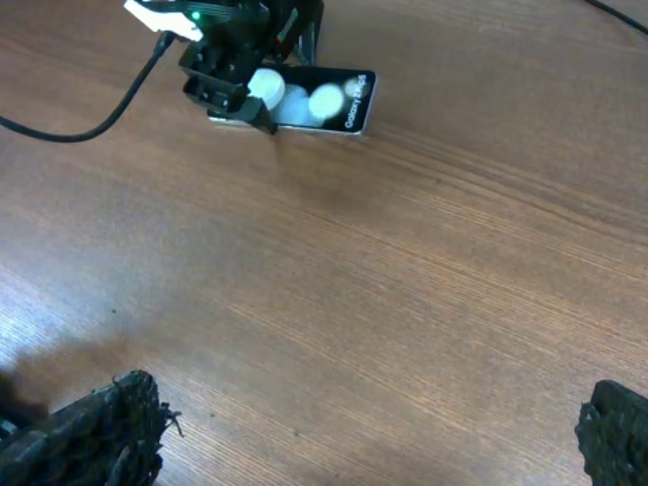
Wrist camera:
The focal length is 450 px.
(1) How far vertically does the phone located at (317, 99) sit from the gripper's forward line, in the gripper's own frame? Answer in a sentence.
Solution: The up/down move of the end effector in its own frame that lines it up with the phone located at (317, 99) is 1.2 cm up.
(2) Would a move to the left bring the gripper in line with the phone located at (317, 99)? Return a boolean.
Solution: true
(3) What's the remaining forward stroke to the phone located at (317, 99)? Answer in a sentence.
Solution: Projected onto the approach axis, the distance from the fingertips to the phone located at (317, 99) comes to 37.3 cm.
